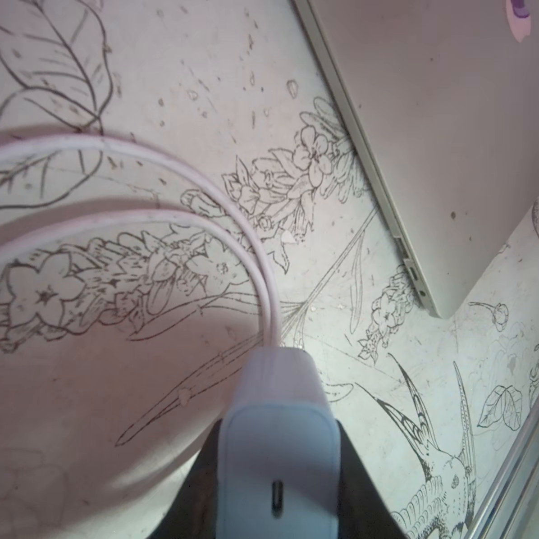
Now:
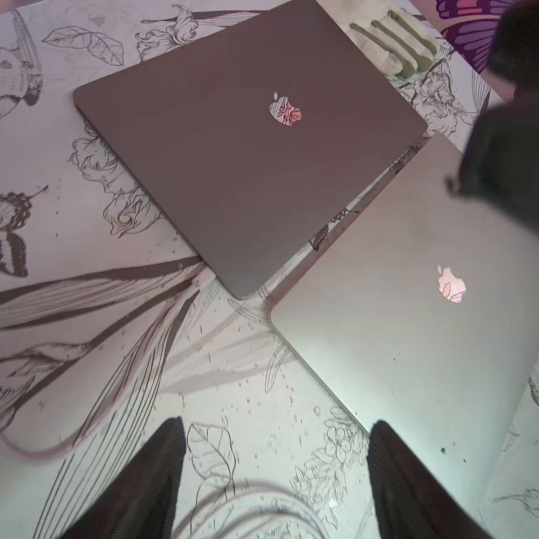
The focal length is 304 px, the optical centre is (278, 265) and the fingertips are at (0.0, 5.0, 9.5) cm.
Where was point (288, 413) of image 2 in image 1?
[241, 62]
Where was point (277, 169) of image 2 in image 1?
out of view
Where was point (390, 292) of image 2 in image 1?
out of view
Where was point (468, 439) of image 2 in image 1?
[480, 219]
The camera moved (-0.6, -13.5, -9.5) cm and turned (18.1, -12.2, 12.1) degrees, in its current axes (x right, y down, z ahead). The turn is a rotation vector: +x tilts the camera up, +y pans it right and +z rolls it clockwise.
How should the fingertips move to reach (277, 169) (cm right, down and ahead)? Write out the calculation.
Match in image 1: out of view, so can't triangulate
Depth: about 27.7 cm
Right of the camera: about -0.1 cm
Down from the camera: about -8.2 cm
From the fingertips = (right, down, depth) - fingertips = (-0.1, -8.2, 27.7) - (0.0, 5.0, 9.5) = (-0.1, -13.2, 18.2) cm
Would the fingertips close on that exact spot? no
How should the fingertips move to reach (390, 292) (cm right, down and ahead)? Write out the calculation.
Match in image 1: out of view, so can't triangulate
Depth: about 27.1 cm
Right of the camera: about 10.1 cm
Down from the camera: about 2.2 cm
From the fingertips = (right, down, depth) - fingertips = (10.1, 2.2, 27.1) - (0.0, 5.0, 9.5) = (10.1, -2.8, 17.6) cm
Would the fingertips close on that exact spot? no
